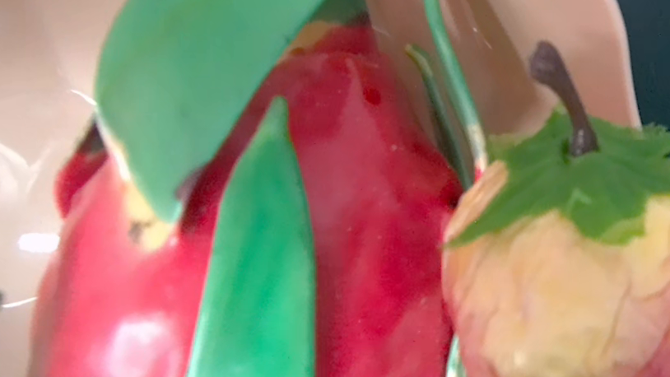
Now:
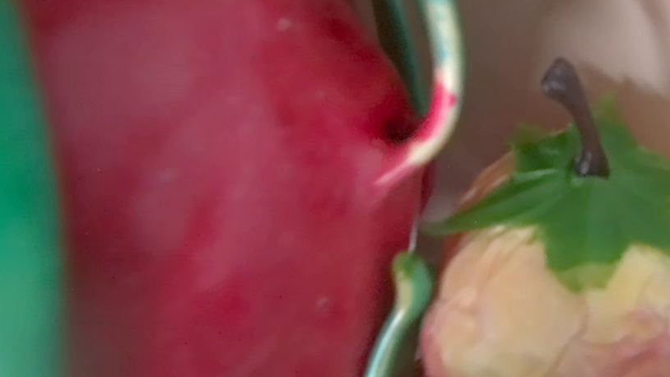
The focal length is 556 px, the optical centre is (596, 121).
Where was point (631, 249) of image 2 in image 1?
moved
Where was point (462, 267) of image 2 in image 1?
moved
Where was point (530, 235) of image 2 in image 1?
moved
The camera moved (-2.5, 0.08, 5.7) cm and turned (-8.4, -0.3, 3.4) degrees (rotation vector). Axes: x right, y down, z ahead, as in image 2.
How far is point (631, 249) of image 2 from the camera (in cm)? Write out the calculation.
Match in image 1: it moved, so can't triangulate
Depth by eye: about 8.5 cm
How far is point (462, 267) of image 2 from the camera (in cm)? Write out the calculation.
Match in image 1: it moved, so can't triangulate
Depth by eye: about 8.8 cm
